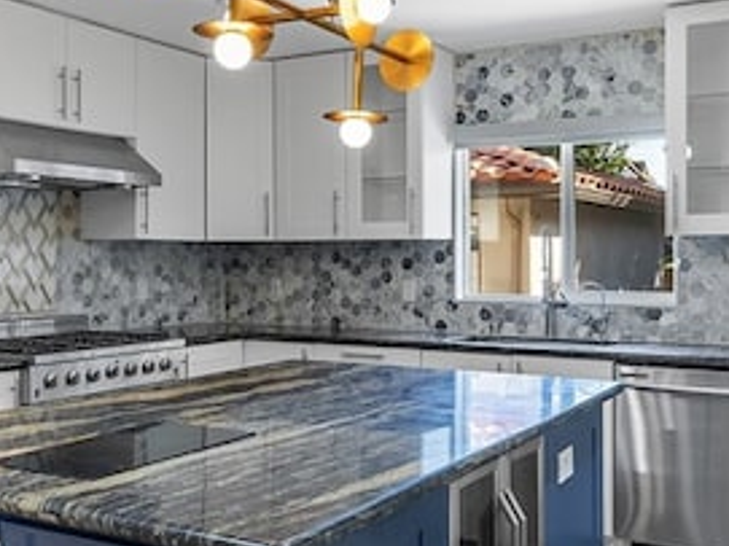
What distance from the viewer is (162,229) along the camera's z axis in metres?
4.88

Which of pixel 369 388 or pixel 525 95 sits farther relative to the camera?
pixel 525 95

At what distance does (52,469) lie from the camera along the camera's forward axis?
1.79m

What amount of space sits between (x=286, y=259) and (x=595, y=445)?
3.06 meters

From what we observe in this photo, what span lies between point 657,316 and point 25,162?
3013mm

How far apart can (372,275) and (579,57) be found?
1673mm

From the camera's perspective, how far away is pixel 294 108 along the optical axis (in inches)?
207

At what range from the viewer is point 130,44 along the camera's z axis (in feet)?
15.4

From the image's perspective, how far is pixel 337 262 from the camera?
18.4ft

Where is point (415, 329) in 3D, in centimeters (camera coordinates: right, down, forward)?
(29, 31, 533)

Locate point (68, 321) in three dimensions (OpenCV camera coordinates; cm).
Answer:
(-151, 24, 483)

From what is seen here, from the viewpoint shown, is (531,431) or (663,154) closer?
(531,431)

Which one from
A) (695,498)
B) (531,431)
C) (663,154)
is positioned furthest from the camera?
(663,154)

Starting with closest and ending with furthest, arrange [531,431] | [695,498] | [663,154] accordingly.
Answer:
[531,431]
[695,498]
[663,154]

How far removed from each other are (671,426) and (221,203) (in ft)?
8.65

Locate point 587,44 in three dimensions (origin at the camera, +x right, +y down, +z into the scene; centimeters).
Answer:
(115, -118, 487)

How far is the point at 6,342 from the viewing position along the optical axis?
428 cm

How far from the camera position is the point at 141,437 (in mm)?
2111

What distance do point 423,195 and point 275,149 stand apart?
0.95 m

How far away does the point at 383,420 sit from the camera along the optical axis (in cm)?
235

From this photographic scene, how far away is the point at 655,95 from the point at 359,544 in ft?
11.8

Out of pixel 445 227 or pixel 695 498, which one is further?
pixel 445 227

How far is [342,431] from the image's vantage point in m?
2.20
